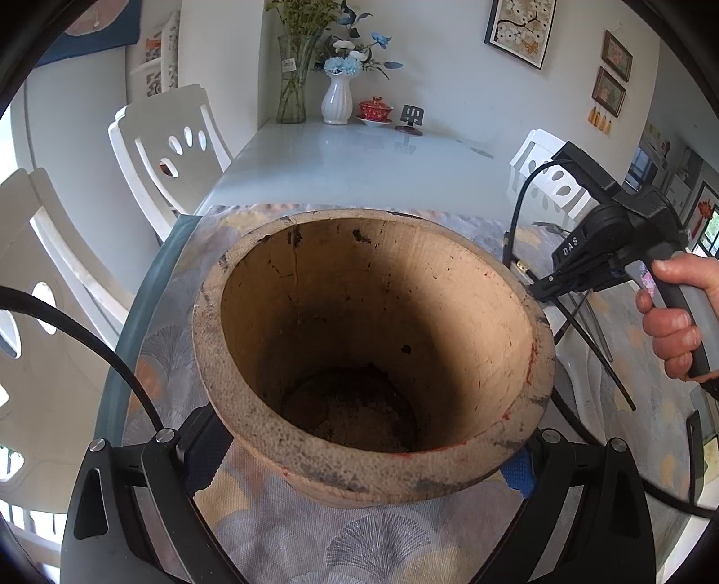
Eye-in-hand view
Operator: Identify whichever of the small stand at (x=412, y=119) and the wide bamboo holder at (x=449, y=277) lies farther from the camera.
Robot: small stand
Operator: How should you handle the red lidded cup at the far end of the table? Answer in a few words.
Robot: Gently, keeping the lid on
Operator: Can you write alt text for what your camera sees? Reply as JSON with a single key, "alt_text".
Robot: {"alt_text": "A large, round, tan pot with a worn rim sits between two black gripper jaws on a patterned tablecloth, with a hand holding a black device at right and flowers in vases behind."}
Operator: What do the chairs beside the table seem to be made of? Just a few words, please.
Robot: White molded plastic
